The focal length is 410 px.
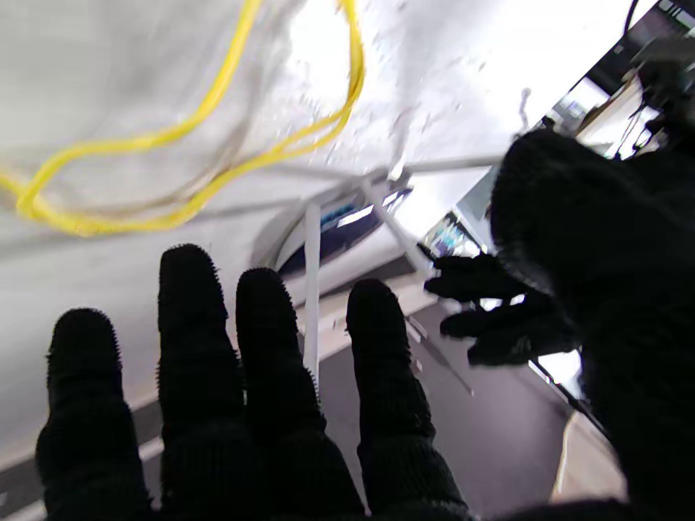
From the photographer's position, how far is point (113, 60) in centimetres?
15.5

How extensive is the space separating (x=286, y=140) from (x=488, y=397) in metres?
0.80

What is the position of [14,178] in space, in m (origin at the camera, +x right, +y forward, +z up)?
(-0.143, 0.163, 0.035)

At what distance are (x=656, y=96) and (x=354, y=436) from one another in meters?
0.56

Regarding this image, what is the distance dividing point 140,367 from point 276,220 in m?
0.24

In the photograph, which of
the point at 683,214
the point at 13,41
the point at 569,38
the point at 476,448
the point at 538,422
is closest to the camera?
the point at 13,41

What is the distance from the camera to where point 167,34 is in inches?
6.38

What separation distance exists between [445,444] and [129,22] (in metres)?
0.75

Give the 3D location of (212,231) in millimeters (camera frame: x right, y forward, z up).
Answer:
(-104, 307, 23)

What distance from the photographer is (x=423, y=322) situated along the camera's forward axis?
3.137 feet

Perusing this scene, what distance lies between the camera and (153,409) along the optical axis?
48.7 centimetres

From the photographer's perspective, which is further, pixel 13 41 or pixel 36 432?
pixel 36 432

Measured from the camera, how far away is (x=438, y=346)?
0.92 m

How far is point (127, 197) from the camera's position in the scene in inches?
8.50

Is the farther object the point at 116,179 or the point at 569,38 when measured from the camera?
the point at 569,38

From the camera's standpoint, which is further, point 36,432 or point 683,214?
point 36,432

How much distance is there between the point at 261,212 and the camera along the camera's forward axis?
0.34 metres

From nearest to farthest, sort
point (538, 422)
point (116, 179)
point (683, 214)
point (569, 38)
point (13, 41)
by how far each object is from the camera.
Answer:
point (13, 41) < point (116, 179) < point (683, 214) < point (569, 38) < point (538, 422)

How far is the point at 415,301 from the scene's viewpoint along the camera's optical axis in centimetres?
100.4

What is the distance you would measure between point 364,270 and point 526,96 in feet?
1.37

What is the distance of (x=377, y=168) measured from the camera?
43.5cm

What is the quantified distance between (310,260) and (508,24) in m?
0.27

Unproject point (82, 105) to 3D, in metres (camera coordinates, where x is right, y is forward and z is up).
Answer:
(-0.110, 0.160, 0.064)
